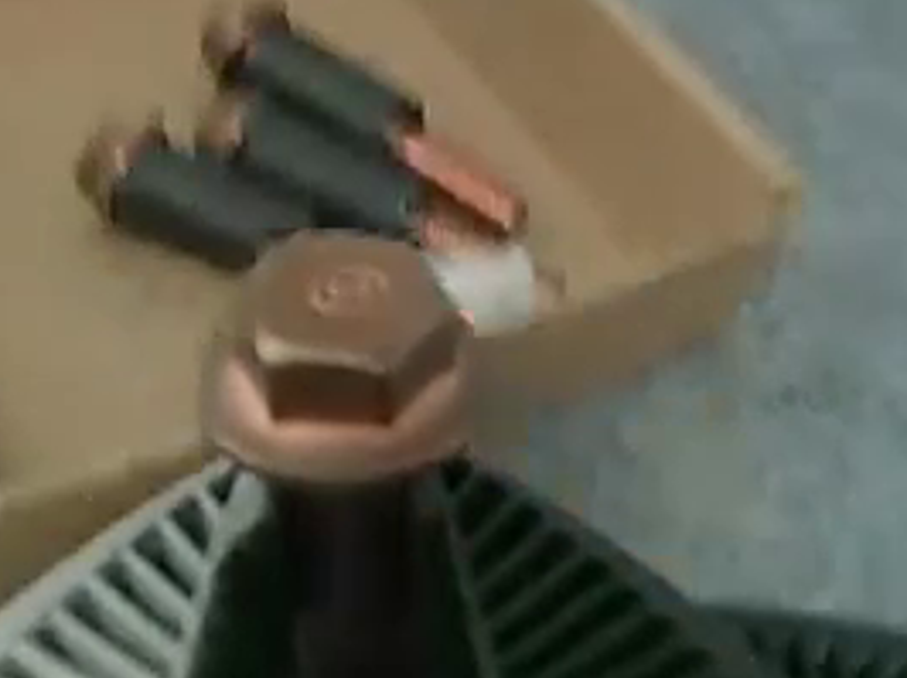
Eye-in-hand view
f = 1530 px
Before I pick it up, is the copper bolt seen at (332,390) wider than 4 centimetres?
Nope
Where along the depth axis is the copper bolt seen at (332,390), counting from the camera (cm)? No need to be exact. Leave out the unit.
11
